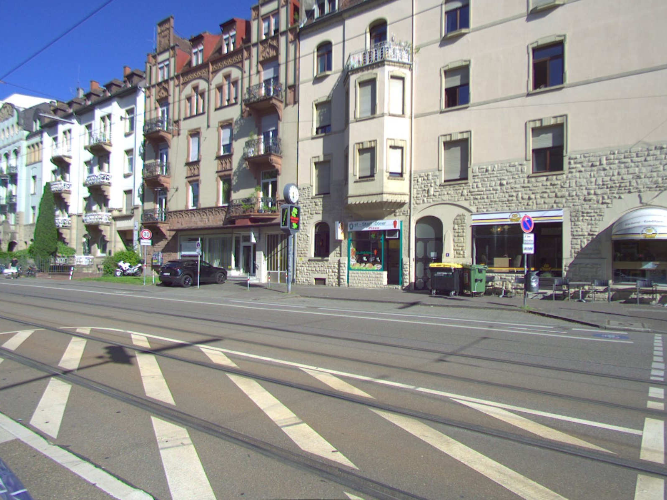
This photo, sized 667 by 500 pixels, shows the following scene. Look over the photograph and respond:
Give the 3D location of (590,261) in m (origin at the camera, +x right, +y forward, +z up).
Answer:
(10.02, 16.71, -0.42)

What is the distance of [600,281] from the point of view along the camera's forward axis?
16.2 m

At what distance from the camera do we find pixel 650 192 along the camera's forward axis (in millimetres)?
15792

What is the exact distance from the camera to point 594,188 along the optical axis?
1678 centimetres

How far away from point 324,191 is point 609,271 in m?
14.1

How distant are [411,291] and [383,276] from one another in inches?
73.1

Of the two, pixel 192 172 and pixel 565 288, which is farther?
pixel 192 172

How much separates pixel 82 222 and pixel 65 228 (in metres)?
2.30

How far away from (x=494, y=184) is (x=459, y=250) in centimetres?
322

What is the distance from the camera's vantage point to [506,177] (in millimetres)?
18547

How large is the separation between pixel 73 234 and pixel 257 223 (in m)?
25.1

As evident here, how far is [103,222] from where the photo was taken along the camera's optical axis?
35776 millimetres

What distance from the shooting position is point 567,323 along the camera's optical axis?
471 inches

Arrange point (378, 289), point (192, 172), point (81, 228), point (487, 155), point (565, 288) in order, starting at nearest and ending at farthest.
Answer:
1. point (565, 288)
2. point (487, 155)
3. point (378, 289)
4. point (192, 172)
5. point (81, 228)

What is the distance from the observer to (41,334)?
25.8 ft

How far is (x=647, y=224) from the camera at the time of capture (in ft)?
49.1

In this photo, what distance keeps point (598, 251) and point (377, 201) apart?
942cm

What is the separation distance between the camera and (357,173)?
21455mm

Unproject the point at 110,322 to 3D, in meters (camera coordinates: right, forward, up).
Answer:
(-5.35, 9.74, -1.68)

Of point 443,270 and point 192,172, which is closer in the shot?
point 443,270

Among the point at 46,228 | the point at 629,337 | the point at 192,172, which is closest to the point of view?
the point at 629,337

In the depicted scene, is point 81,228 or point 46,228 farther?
point 81,228

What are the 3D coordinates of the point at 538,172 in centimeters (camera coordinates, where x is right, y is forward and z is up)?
(858, 1785, 318)
